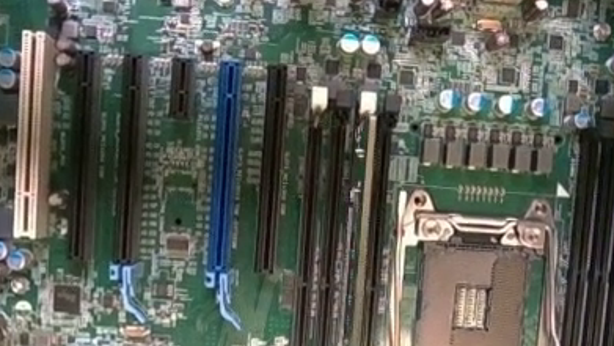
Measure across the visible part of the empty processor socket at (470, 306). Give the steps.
True size ≈ 4.8 cm
Opposite edges: (421, 303), (523, 311)
Apparent size = √((523 − 421)² + (311 − 303)²) = 102 px
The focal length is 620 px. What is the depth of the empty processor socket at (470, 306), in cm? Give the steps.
Depth = focal length × true size ÷ apparent size = 620 × 4.8 ÷ 102 = 29.2 cm
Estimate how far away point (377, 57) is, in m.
0.275
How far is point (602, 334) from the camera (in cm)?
28.8
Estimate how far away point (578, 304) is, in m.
0.286
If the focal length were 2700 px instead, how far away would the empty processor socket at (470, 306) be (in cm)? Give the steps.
Depth = focal length × true size ÷ apparent size = 2700 × 4.8 ÷ 102 = 127.1 cm
